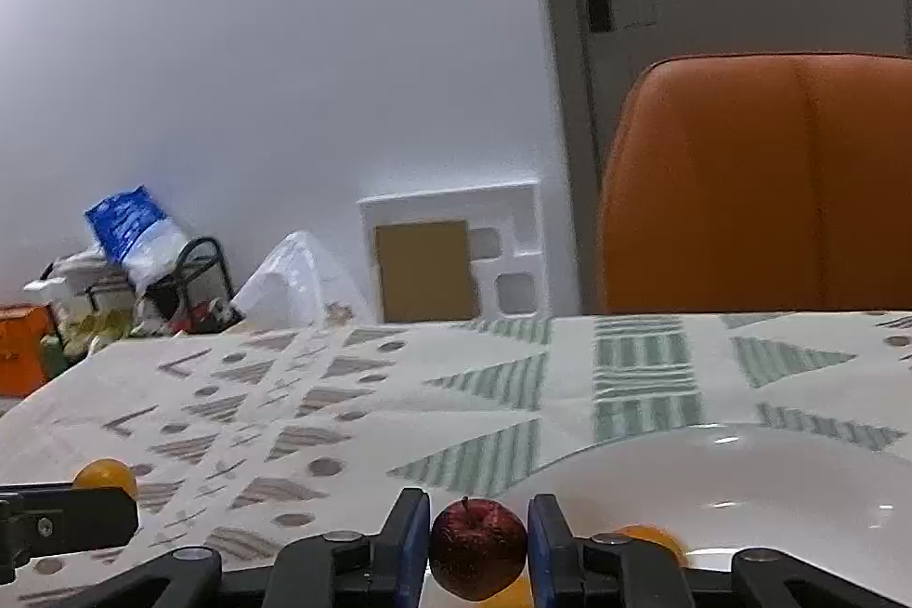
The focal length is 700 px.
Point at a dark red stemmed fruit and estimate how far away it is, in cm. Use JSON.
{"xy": [475, 550], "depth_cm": 11.8}
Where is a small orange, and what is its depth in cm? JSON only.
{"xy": [104, 471], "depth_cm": 19.5}
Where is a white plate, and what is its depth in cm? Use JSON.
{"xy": [868, 517], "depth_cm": 22.9}
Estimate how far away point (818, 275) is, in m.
0.668
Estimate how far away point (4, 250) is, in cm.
212.9
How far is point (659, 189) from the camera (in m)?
0.622
